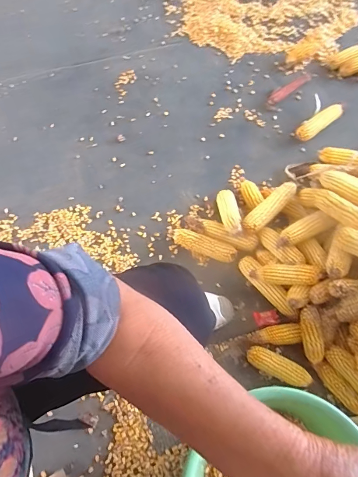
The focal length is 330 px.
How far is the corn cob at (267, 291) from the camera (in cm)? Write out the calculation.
Edges: (241, 258), (296, 317)
True span ≈ 19.2 cm
Span in the image = √((296 - 241)² + (317 - 258)²) = 81 px
Depth = focal length · true span / span in the image = 330 · 19.2 / 81 = 78.2 cm
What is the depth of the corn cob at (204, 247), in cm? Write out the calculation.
Edges: (172, 235), (235, 256)
True span ≈ 17.2 cm
Span in the image = √((235 - 172)² + (256 - 235)²) = 66 px
Depth = focal length · true span / span in the image = 330 · 17.2 / 66 = 86.0 cm
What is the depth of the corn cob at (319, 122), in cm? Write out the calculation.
Edges: (296, 138), (341, 104)
True span ≈ 17.2 cm
Span in the image = √((341 - 296)² + (138 - 104)²) = 56 px
Depth = focal length · true span / span in the image = 330 · 17.2 / 56 = 101.4 cm
